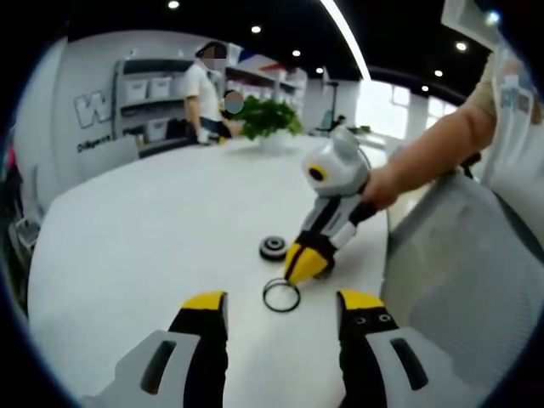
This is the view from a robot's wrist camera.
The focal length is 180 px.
Q: How far does the camera sit from point (x=400, y=239)? No need to be exact.
A: Around 30 centimeters
Q: Which is further into the scene, point (x=285, y=336) or point (x=376, y=107)?
A: Point (x=376, y=107)
Q: In terms of distance from the camera, does point (x=367, y=336) exceed point (x=261, y=313)?
A: No
Q: Say the depth of point (x=228, y=192). No need to be exact.
A: Around 45 centimeters
Q: What distance separates point (x=135, y=237) from the camera? No need to be exact.
A: Around 27 centimeters
Q: how far point (x=135, y=237) from point (x=261, y=313)
No need to be exact.
A: Around 28 centimeters
Q: how far is it point (x=400, y=239) to point (x=228, y=192)
No need to be exact.
A: Around 42 centimeters
